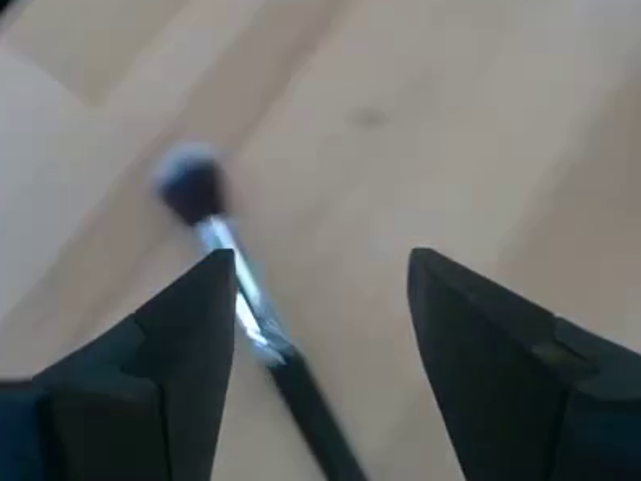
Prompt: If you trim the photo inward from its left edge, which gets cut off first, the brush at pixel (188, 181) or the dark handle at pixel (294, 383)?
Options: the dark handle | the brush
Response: the brush

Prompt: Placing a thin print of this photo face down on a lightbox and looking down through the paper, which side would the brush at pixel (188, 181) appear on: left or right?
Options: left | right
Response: right

